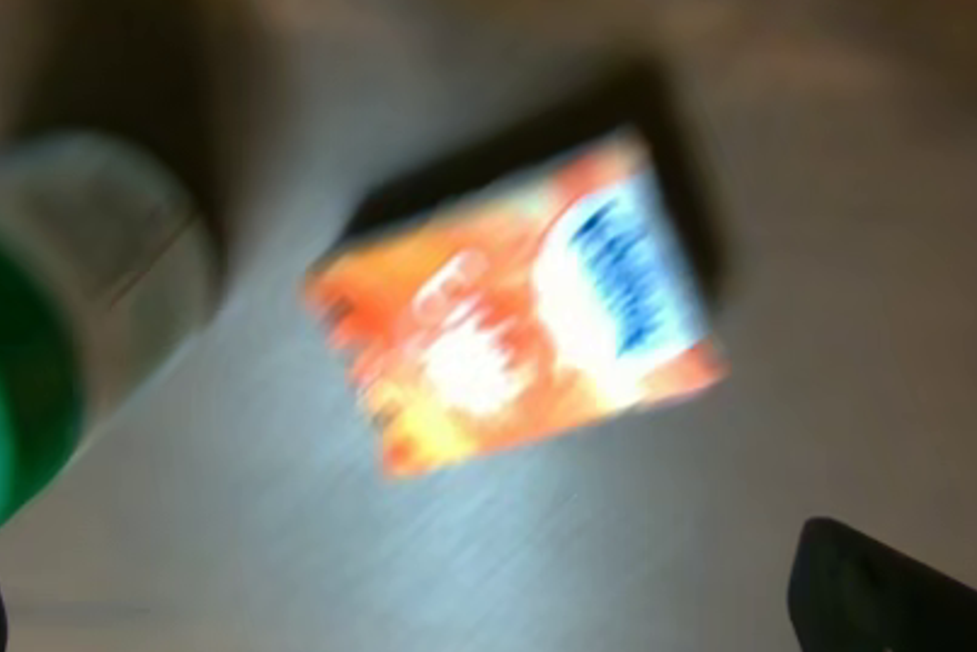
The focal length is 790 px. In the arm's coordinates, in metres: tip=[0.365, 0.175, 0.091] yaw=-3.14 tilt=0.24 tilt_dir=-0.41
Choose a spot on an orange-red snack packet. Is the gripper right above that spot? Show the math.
Orange-red snack packet: pixel (515, 316)
Spot straight below the gripper: (457, 366)
Error right in the picture ≈ 0.011 m
Error up in the picture ≈ 0.012 m
Picture right, in the arm's axes = (cos(yaw), sin(yaw)) = (cos(-3.14), sin(-3.14)) = (-1.000, -0.002)
Picture up, in the arm's axes = (-sin(yaw), cos(yaw)) = (0.002, -1.000)
Move = error right × picture right + error up × picture up = 0.011 × (-1.000, -0.002) + 0.012 × (0.002, -1.000) = (-0.011, -0.012) m
New position = tip + move = (0.365, 0.175) + (-0.011, -0.012) = (0.354, 0.163) m
Length of the move = √((-0.011)² + (-0.012)²) = 0.016 m
Lined up (within 0.02 m)? 0.016 < 0.02, so yes
